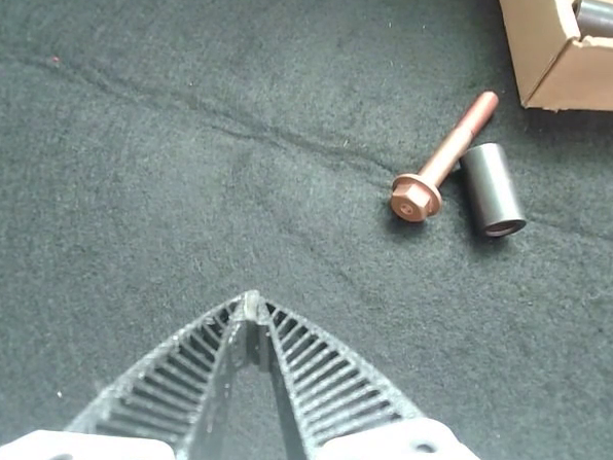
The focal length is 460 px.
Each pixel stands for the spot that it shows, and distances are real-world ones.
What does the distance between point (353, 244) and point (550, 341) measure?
0.110 m

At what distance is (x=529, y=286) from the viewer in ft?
0.810

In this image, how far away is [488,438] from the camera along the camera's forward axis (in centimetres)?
21.6

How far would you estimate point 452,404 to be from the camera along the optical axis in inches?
8.76

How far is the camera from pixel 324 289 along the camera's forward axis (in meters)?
0.246

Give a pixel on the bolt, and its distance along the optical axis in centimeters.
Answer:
(441, 162), 25.8 centimeters

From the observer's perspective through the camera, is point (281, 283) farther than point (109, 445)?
Yes

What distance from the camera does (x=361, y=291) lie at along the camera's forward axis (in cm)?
24.6

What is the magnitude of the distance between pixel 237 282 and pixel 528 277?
0.154m

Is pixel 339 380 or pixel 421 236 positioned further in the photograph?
pixel 421 236

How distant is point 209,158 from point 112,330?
4.12 inches

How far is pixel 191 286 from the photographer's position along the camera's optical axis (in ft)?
0.786

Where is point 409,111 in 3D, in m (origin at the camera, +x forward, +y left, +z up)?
(0.283, -0.063, 0.072)

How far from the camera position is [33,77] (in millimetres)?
300

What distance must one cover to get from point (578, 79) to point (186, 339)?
27.1cm

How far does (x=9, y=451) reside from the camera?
0.234 feet

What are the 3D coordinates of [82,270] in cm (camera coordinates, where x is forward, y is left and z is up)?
(24.4, 11.7, -2.1)
